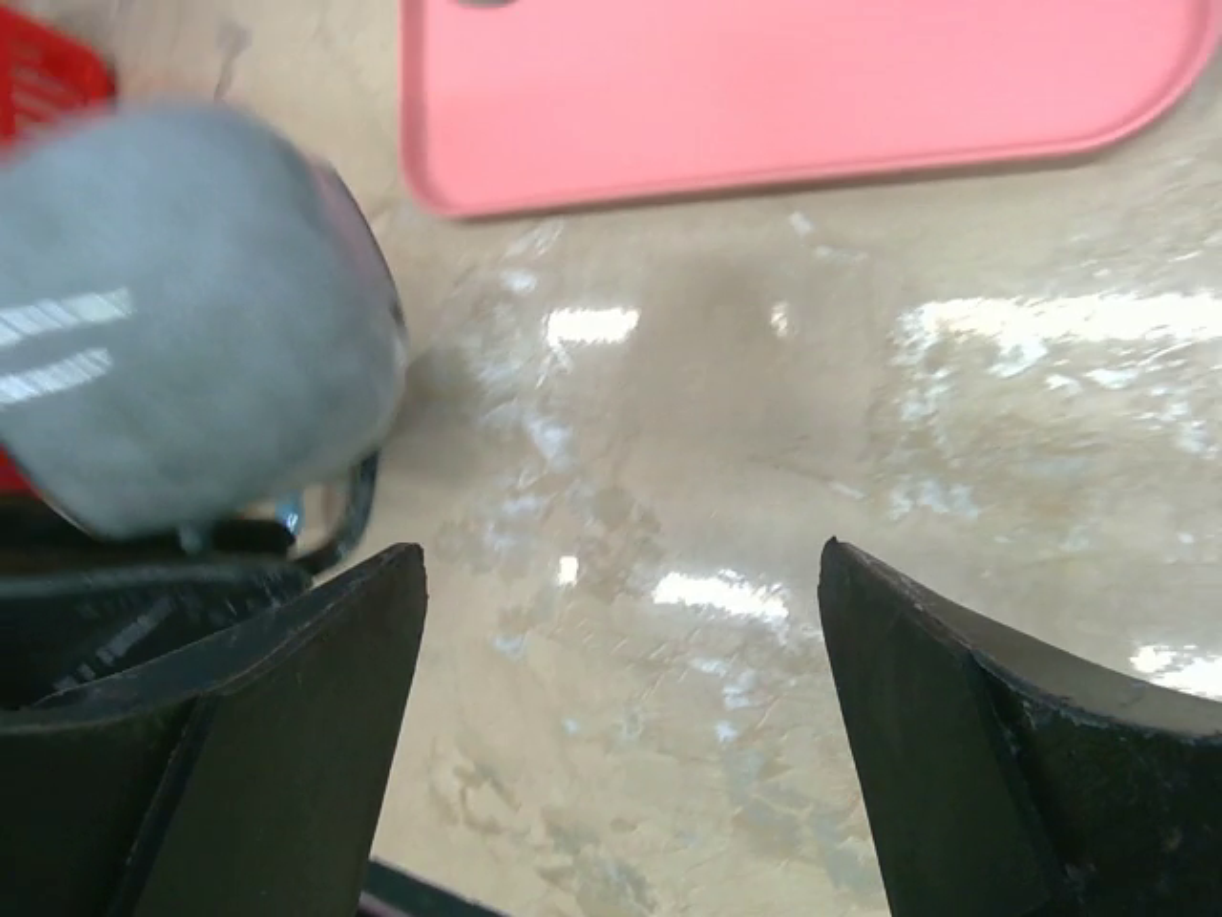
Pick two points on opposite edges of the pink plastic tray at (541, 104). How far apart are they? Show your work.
Real size ≈ 29.9 cm
Edges: (403, 107), (1165, 107)
Apparent size = 1165 - 403 = 762 px
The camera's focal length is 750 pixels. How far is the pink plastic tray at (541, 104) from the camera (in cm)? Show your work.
Depth = focal length × real size / apparent size = 750 × 29.9 / 762 = 29.4 cm
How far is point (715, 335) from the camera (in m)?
0.29
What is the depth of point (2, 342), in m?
0.14
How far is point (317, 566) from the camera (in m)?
0.23
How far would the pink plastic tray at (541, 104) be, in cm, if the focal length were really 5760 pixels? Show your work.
Depth = focal length × real size / apparent size = 5760 × 29.9 / 762 = 226.0 cm
